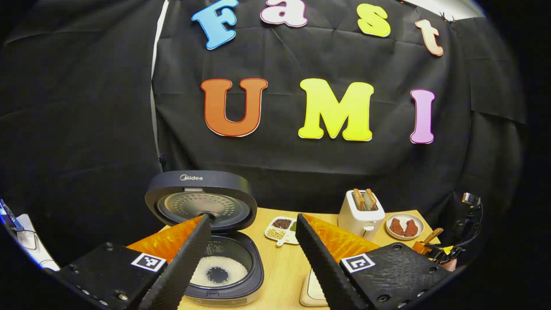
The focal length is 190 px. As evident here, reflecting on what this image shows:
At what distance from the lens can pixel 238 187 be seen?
11.49 inches

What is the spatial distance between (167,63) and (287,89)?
2.053 feet

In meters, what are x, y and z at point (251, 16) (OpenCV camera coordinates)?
(-0.098, -0.736, 0.629)

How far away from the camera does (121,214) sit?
0.630m

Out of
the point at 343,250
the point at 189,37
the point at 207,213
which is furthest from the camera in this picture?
the point at 189,37

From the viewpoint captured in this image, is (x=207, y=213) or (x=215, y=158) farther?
(x=215, y=158)

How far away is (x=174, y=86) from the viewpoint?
74.6 cm

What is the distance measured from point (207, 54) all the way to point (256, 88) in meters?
0.327

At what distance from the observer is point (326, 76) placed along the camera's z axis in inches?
28.12

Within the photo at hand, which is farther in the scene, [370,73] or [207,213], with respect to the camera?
[370,73]

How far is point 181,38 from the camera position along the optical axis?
0.671 metres

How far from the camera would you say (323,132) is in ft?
2.589

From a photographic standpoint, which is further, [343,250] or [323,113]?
[323,113]

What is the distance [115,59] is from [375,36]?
1209mm

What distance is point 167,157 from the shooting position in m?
0.863

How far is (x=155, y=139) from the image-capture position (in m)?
0.810

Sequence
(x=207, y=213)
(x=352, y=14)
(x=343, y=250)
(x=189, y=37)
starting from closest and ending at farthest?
(x=343, y=250), (x=207, y=213), (x=352, y=14), (x=189, y=37)

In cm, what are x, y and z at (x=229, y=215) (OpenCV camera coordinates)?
(-10.2, 15.7, 38.7)

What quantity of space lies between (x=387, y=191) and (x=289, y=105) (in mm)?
682

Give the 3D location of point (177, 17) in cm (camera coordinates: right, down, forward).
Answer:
(-52.1, -84.1, 61.7)

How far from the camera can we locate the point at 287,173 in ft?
2.708

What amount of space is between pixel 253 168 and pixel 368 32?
0.928 metres

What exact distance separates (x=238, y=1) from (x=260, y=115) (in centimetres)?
70.1
